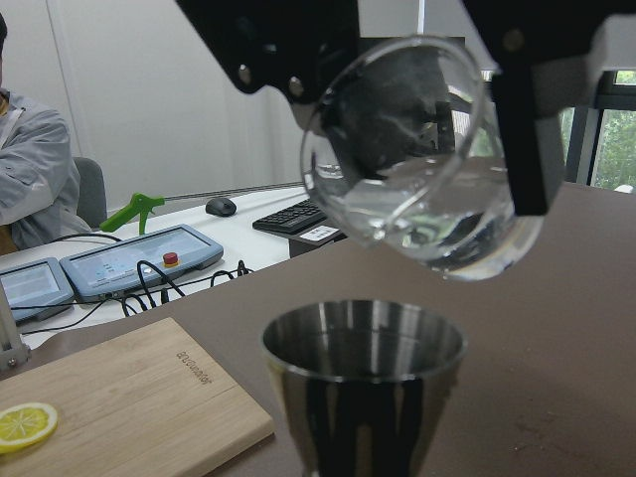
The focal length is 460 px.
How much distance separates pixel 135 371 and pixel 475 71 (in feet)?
1.586

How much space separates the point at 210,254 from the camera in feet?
3.293

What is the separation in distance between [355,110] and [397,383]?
3.67 inches

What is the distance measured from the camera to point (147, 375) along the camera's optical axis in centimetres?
49.1

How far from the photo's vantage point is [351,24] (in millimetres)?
149

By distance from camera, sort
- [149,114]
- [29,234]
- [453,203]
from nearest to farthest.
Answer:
[453,203] → [29,234] → [149,114]

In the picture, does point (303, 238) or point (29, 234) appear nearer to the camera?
point (303, 238)

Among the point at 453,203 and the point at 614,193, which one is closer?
the point at 453,203

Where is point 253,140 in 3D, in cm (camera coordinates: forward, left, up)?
(272.6, 38.1, 59.3)

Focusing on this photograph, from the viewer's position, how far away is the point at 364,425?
166 mm

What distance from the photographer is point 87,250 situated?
1052 millimetres

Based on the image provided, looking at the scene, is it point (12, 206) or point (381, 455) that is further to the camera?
point (12, 206)

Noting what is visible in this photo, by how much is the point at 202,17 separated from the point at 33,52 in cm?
246.0

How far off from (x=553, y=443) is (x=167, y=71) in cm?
258.4

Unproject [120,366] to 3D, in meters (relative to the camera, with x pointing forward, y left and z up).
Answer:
(0.507, 0.217, -0.137)

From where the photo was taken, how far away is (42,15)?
2.081m

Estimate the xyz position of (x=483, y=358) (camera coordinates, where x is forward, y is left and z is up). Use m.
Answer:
(0.523, -0.186, -0.133)

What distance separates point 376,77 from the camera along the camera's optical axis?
0.138m

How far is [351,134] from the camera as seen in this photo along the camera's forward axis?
0.470ft

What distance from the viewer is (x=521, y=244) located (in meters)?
0.143

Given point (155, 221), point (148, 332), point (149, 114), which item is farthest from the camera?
point (149, 114)

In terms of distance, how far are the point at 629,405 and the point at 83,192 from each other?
5.169 ft

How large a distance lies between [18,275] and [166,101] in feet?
6.004
